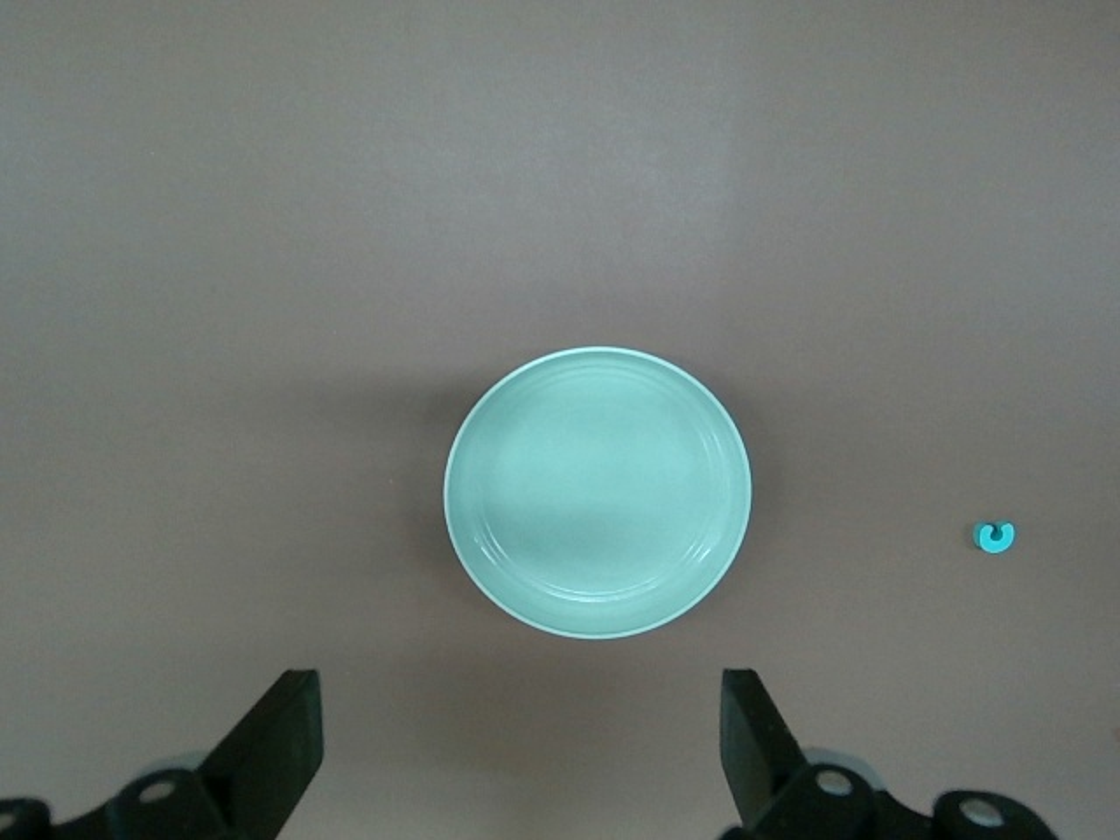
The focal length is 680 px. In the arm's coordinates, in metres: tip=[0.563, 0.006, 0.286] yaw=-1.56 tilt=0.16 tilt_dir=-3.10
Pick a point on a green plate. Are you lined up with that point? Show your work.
Green plate: pixel (595, 496)
Spot straight below the gripper: (546, 412)
Offset right in the image ≈ 0.032 m
Offset up in the image ≈ -0.059 m
Image right, in the arm's axes = (cos(yaw), sin(yaw)) = (cos(-1.56), sin(-1.56)) = (0.011, -1.000)
Image up, in the arm's axes = (-sin(yaw), cos(yaw)) = (1.000, 0.011)
Move = offset right · image right + offset up · image up = 0.032 · (0.011, -1.000) + (-0.059) · (1.000, 0.011) = (-0.059, -0.033) m
Goal = tip + move = (0.563, 0.006) + (-0.059, -0.033) = (0.504, -0.027) m
Distance to move = √((-0.059)² + (-0.033)²) = 0.068 m
Lined up (within 0.02 m)? 0.068 ≥ 0.02, so no
